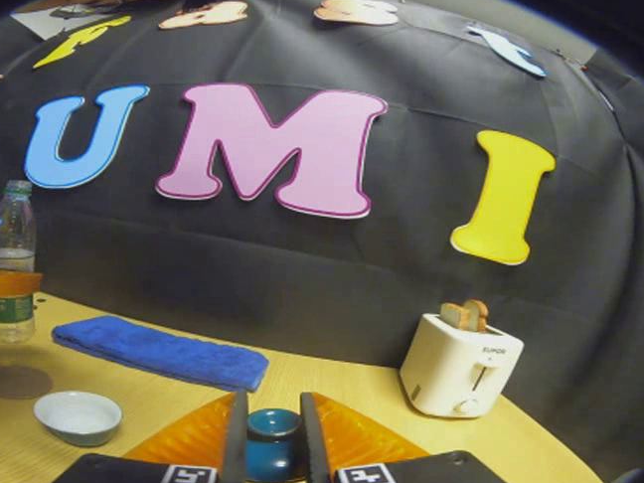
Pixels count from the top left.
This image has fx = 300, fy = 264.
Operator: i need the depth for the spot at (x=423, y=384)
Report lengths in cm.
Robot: 37.6 cm
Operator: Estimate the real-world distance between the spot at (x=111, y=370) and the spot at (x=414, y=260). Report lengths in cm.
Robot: 53.1 cm
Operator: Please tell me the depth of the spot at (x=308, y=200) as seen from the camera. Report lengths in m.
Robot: 0.507 m
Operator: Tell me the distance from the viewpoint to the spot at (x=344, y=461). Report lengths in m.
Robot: 0.068 m
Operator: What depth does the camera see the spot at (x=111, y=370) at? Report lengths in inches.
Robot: 11.8 in
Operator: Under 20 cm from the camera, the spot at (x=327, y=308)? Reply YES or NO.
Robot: NO
